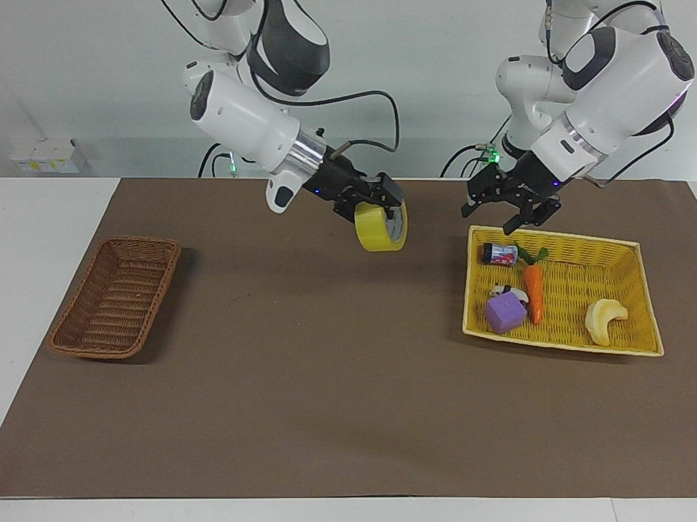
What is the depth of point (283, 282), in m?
1.04
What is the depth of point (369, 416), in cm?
86.0
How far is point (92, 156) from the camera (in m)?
1.95
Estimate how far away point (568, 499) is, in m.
0.78
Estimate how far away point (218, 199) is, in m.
1.20
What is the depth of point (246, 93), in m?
0.57
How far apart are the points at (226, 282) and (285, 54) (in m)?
0.61
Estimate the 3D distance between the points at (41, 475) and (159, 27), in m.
1.40
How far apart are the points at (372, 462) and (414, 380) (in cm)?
18.0
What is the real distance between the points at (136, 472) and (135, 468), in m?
0.007
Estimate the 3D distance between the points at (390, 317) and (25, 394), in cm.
74.3
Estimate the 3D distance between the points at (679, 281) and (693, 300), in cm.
5.2
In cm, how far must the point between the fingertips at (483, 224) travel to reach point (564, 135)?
21.0
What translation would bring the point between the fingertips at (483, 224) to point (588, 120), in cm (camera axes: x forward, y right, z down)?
-18.6, 8.9, -11.6
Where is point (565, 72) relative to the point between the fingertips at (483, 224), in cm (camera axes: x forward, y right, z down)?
-13.6, 8.1, -19.9
